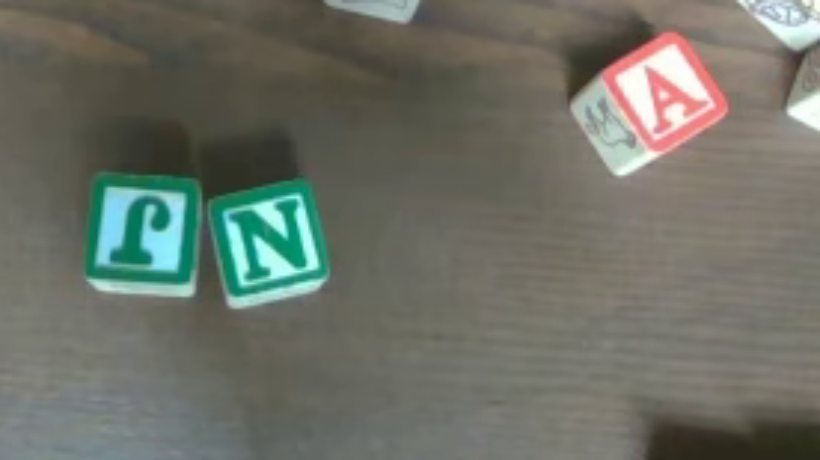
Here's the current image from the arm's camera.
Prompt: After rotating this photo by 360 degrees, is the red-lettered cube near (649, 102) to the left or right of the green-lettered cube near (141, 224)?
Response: right

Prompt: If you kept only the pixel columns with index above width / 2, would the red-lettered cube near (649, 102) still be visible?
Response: yes

